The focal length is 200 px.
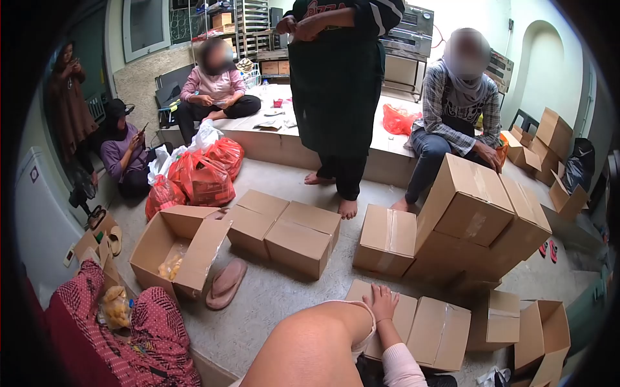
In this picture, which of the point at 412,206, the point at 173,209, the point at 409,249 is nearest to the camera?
the point at 409,249

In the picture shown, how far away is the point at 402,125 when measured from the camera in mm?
1215

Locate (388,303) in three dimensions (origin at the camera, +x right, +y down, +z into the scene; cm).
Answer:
(20.3, 30.4, 51.0)

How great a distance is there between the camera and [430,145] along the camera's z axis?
0.699 m

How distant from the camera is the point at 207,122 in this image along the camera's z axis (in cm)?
115.6

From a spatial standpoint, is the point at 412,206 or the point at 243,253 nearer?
the point at 243,253

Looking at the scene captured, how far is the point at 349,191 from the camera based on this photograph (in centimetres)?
104.5

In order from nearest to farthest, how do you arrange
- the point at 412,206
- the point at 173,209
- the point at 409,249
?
the point at 409,249 < the point at 173,209 < the point at 412,206

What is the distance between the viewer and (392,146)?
1.121 m

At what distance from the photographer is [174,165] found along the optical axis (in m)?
1.014

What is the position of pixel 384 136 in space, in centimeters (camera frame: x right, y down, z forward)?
(42.4, -43.4, 122.1)

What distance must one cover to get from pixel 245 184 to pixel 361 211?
76.6 cm

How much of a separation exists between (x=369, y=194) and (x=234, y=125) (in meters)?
1.118

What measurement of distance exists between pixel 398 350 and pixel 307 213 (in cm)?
62.1

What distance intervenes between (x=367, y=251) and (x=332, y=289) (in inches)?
8.31

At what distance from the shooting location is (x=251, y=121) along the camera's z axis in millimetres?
1362

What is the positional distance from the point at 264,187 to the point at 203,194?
15.71 inches

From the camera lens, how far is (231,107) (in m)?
1.459

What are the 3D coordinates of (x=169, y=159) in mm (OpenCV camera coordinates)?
(-1091, -301, 1110)

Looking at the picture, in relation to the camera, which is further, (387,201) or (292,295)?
(387,201)

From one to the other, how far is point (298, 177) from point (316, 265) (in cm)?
72.9

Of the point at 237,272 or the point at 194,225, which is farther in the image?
the point at 194,225

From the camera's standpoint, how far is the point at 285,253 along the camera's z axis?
28.60 inches
